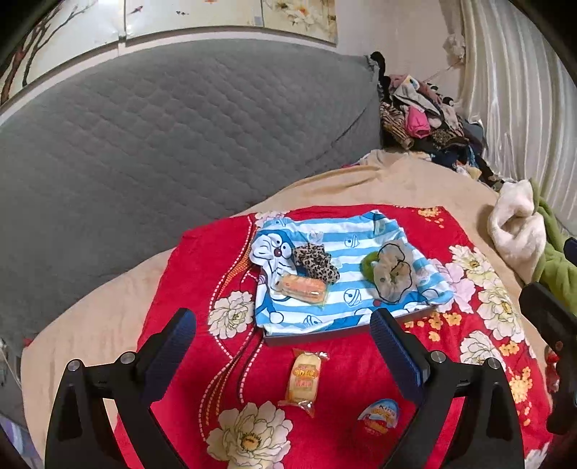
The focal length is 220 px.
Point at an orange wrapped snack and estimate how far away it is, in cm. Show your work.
Location: (303, 286)
Endpoints: (277, 282), (326, 294)
Apparent size = √((326 - 277)² + (294 - 282)²) = 50 px
True size ≈ 8.9 cm
Distance = focal length × true size / apparent size = 220 × 8.9 / 50 = 39.2 cm
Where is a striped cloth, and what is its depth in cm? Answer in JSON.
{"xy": [346, 234], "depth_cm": 48.7}
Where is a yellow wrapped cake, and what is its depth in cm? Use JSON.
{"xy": [305, 378], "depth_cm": 26.9}
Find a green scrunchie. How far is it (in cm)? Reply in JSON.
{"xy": [367, 263], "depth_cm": 42.1}
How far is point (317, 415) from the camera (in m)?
0.241
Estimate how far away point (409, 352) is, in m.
0.071
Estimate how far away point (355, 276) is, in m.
0.422
